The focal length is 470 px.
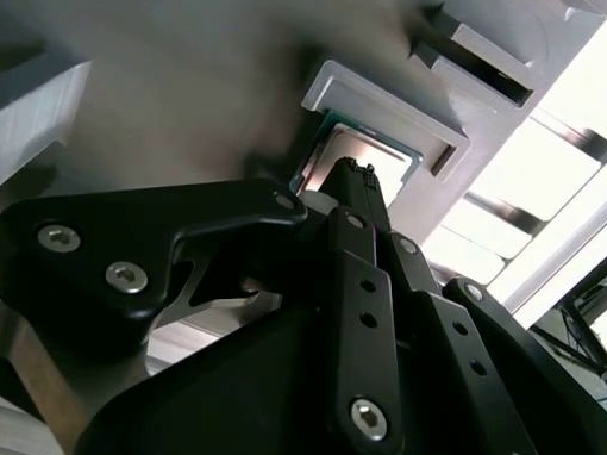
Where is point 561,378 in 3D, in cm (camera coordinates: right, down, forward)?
(5.3, 3.1, 9.6)

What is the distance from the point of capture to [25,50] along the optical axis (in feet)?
0.51

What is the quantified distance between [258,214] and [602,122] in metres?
0.15

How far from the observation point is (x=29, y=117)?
0.14 m

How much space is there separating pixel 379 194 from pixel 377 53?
0.05 meters

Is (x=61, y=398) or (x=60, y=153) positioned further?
(x=60, y=153)

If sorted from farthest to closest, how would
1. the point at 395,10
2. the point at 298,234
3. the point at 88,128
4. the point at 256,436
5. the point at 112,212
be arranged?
the point at 88,128 → the point at 395,10 → the point at 298,234 → the point at 112,212 → the point at 256,436

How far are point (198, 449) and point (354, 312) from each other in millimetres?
36

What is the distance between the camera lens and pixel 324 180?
0.16 m

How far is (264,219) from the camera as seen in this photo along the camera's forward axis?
4.13 inches

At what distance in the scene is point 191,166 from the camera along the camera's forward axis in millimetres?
178

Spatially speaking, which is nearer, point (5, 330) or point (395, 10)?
point (5, 330)

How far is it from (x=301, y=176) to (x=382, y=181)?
0.03m

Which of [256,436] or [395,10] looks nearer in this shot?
[256,436]

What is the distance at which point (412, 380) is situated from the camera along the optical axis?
0.09m

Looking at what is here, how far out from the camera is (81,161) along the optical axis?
0.18m

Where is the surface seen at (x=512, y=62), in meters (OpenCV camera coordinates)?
(0.060, -0.048, 0.133)

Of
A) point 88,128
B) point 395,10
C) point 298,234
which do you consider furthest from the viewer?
point 88,128

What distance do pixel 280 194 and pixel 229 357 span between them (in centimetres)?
5.3

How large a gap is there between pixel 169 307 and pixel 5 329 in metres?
0.03

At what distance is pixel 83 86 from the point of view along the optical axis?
0.16 meters

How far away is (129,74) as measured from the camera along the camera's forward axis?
0.524ft

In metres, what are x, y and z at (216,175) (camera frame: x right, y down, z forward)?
(-0.033, -0.020, 0.180)
